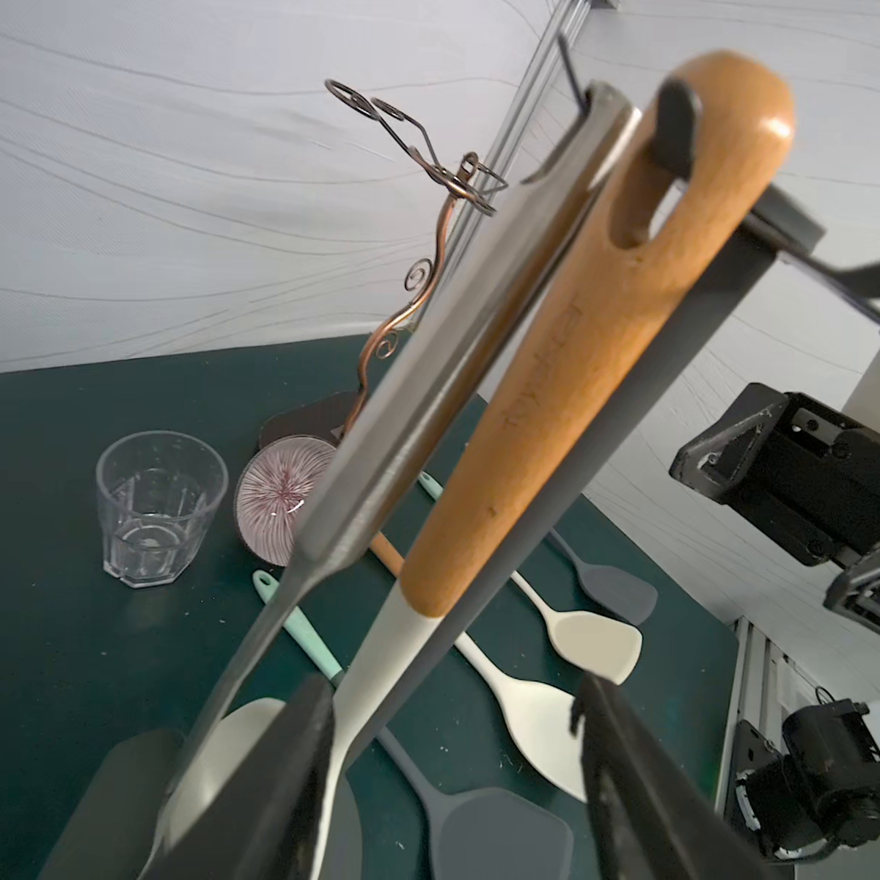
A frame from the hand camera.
Left or right: which way must the jaws travel to line up with the spatula @ 501,838?
right

so is the wooden handle @ 624,279 left of the tool tip or what
No.

how far till the fingertips are even with the spatula @ 501,838
(Unit: mm) Leave out the unit.
132

In gripper-forward terms, how far away is the wooden handle @ 624,279 from the tips in mm? Leave out the unit.
18

